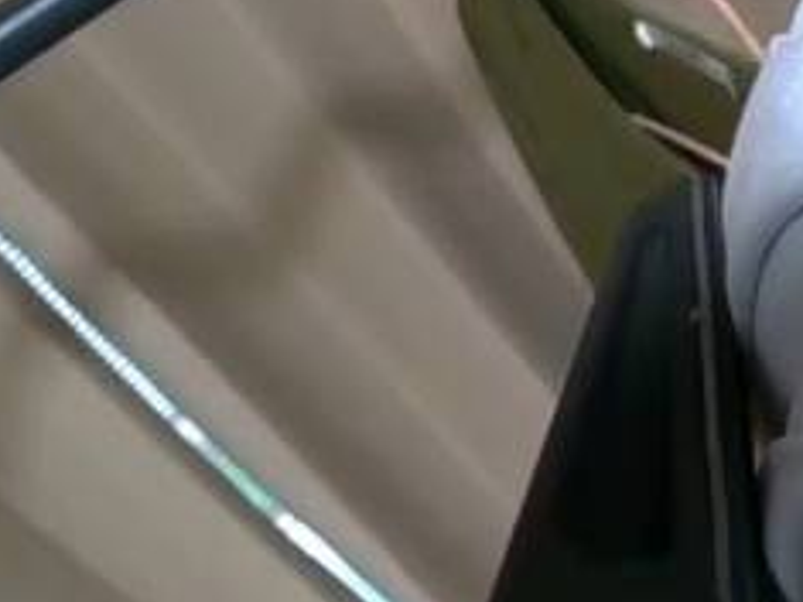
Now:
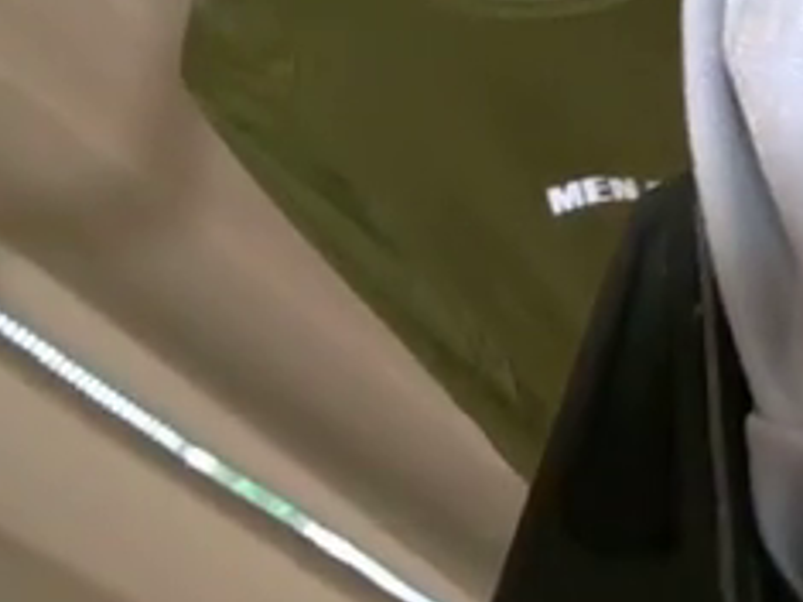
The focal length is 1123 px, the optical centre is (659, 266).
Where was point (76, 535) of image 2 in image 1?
[138, 562]
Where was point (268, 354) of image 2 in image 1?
[345, 410]
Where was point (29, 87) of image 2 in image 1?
[176, 138]
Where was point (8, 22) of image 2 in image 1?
[169, 76]
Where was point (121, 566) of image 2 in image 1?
[173, 596]
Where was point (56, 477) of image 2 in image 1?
[130, 504]
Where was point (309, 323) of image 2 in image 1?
[387, 384]
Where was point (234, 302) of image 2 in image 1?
[322, 357]
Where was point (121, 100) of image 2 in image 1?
[255, 159]
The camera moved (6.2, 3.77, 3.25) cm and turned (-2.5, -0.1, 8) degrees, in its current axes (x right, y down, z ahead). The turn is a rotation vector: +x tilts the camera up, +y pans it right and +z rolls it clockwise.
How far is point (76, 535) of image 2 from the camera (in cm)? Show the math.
Same point in image 1: (138, 562)
Lens distortion: small
Without the rotation = (138, 562) rotated by (2.5, 0.1, -8) degrees = (189, 578)
Shift in x = 189 - 76 = 113 px
Pixels from centre = 189 - 659 = -470 px
Depth = (focal length * move right - pixels from centre * move ahead) / shift = (1123 * 6.2 - (-470) * 3.25) / 113 = (6962.6 - (-1527.5)) / 113 = 8490.1 / 113 = 75.1 cm
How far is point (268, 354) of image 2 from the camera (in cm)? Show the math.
Same point in image 1: (345, 410)
Lens distortion: small
Without the rotation = (345, 410) rotated by (2.5, 0.1, -8) degrees = (368, 402)
Shift in x = 368 - 268 = 100 px
Pixels from centre = 368 - 659 = -291 px
Depth = (focal length * move right - pixels from centre * move ahead) / shift = (1123 * 6.2 - (-291) * 3.25) / 100 = (6962.6 - (-945.75)) / 100 = 7908.35 / 100 = 79.1 cm
